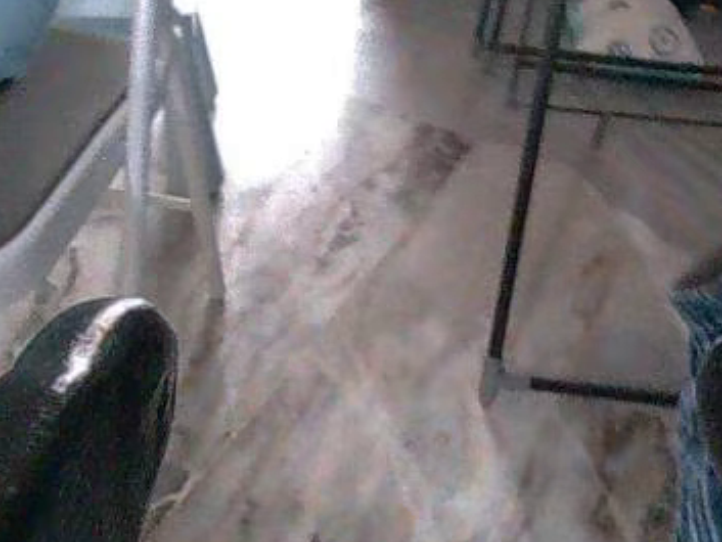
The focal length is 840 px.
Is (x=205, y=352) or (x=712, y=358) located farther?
(x=205, y=352)

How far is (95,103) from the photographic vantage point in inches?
26.76

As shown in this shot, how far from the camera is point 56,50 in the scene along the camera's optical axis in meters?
0.735

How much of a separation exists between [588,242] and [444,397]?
35.5 cm

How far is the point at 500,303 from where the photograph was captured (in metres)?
0.902

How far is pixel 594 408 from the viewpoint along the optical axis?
3.166ft

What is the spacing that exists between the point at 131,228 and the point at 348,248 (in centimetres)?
47.0

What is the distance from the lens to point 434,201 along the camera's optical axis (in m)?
1.222

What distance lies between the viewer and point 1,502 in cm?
6.3

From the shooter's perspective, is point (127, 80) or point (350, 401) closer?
point (127, 80)

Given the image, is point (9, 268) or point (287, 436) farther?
point (287, 436)

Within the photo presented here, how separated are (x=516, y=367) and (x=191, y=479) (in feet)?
1.327

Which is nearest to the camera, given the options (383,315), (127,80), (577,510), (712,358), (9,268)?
(712,358)

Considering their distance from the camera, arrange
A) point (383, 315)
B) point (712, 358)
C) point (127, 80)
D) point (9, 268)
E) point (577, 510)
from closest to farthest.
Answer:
point (712, 358)
point (9, 268)
point (127, 80)
point (577, 510)
point (383, 315)

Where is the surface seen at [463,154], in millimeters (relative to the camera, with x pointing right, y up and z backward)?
(160, 182, -1304)

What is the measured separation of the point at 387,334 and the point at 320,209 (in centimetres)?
25.0

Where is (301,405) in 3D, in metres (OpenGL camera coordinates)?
(-0.067, -0.154, -0.945)

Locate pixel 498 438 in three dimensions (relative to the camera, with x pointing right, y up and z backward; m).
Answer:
(0.155, -0.190, -0.927)

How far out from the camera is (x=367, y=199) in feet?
3.984

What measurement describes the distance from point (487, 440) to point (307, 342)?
0.815 ft

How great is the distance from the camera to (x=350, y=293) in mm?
1079

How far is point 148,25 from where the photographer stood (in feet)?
2.193

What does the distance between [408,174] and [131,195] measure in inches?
24.75
